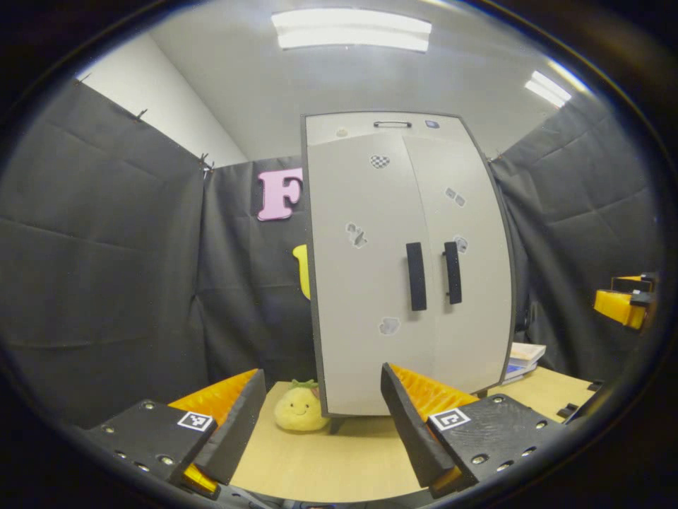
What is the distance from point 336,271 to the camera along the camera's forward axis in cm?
50.5

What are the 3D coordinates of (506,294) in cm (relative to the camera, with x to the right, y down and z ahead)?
(43.1, 11.1, 45.1)

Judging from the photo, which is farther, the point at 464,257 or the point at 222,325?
the point at 222,325

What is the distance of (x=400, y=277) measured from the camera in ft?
1.560

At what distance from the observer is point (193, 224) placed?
3.287 ft

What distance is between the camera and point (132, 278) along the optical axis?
1.882ft

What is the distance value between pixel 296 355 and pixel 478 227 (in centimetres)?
99.4

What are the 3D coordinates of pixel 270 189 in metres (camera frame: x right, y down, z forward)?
(-0.373, -0.417, 1.171)

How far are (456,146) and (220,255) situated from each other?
3.757ft

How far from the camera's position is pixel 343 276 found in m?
0.500

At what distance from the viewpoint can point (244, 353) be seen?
0.968m

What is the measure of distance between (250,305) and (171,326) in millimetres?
412

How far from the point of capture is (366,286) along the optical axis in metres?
0.486

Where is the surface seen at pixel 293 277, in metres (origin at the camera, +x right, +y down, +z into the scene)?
(-0.220, 0.127, 1.075)

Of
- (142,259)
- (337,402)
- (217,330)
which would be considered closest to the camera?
(337,402)

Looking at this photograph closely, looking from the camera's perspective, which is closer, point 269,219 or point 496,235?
point 496,235

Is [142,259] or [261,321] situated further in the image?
[261,321]

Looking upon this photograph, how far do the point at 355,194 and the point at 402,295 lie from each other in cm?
28.7

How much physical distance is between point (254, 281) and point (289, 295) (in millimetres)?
193

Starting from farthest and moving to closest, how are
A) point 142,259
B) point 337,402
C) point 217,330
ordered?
point 217,330 > point 142,259 > point 337,402

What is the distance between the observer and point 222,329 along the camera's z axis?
970 millimetres

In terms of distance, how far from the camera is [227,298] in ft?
3.293

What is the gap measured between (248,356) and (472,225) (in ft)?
3.722
